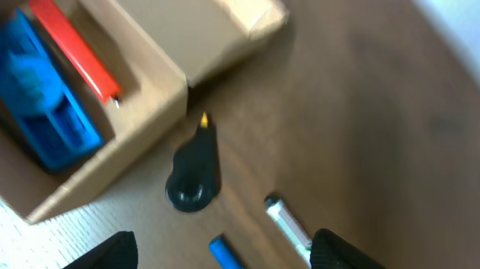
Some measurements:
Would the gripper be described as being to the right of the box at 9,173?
yes
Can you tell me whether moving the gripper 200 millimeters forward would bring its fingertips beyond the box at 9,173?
yes
